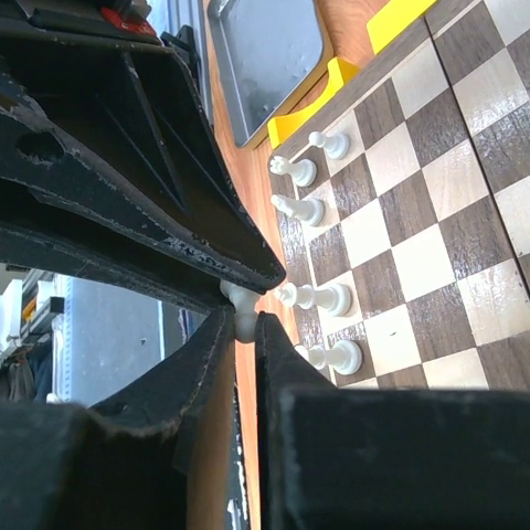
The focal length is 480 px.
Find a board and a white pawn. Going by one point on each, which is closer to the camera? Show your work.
Board: at (525, 236), depth ≈ 19.5 cm
White pawn: at (332, 142), depth ≈ 28.3 cm
Depths: 19.5 < 28.3
Closer: board
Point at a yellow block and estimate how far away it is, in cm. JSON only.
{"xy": [284, 124], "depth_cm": 34.8}
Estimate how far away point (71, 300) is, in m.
0.81
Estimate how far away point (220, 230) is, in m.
0.14
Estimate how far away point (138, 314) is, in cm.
56.8
